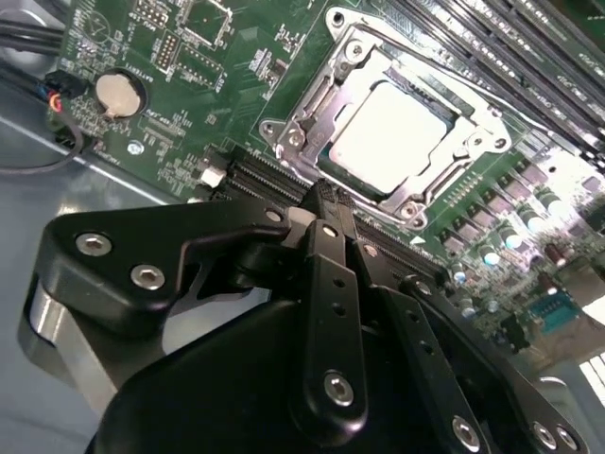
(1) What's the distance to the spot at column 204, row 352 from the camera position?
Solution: 66 mm.
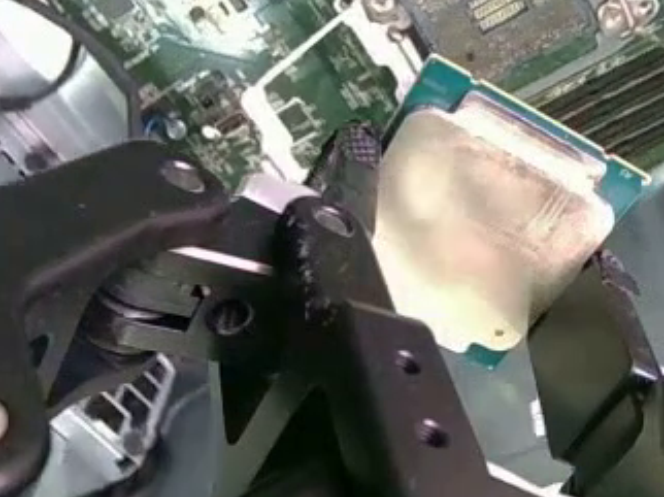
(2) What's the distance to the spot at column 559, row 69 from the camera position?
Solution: 305 mm.
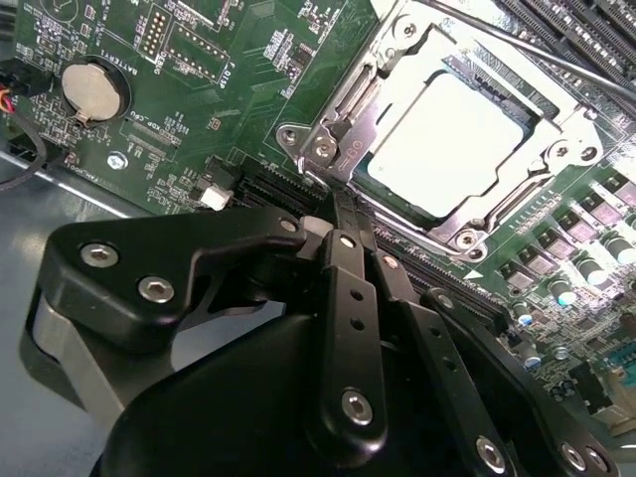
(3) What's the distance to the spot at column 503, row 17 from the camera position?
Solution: 118 mm.
